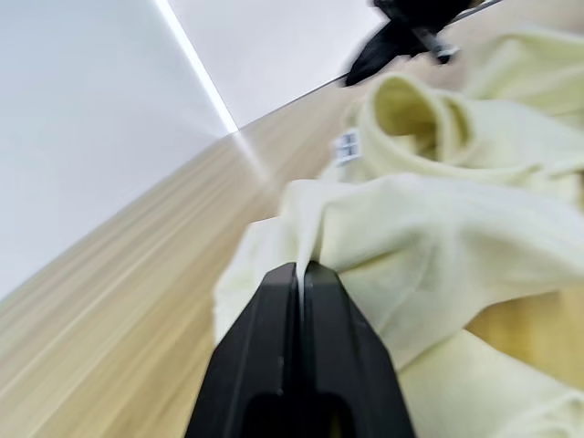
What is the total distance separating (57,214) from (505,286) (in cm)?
72.5

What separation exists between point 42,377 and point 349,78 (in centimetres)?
42.3

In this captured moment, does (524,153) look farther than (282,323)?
Yes

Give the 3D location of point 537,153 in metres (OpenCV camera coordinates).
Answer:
(0.126, -0.044, 0.144)

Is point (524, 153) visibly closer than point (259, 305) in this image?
No

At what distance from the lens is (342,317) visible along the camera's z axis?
6.6cm

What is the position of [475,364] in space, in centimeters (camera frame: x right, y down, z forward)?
(6.6, 4.7, 10.2)

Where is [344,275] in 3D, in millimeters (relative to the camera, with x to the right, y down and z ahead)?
(16, 13, 93)

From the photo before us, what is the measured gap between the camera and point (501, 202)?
9.8 centimetres

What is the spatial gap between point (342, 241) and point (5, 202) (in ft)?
2.234

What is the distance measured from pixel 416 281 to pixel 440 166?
0.234 ft

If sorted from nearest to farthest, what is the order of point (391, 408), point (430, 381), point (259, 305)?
point (391, 408), point (259, 305), point (430, 381)

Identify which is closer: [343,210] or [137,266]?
[343,210]

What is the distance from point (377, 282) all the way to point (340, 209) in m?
0.028

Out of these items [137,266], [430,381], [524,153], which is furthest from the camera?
[137,266]

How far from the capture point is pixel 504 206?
0.317ft

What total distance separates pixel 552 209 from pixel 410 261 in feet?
0.196

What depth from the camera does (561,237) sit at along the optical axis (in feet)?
0.309

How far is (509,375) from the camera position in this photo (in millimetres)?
98

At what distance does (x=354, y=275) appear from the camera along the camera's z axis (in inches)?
3.65

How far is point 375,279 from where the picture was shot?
0.301 ft

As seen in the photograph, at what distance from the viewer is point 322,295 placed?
0.240ft

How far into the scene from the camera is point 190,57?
2.735 feet
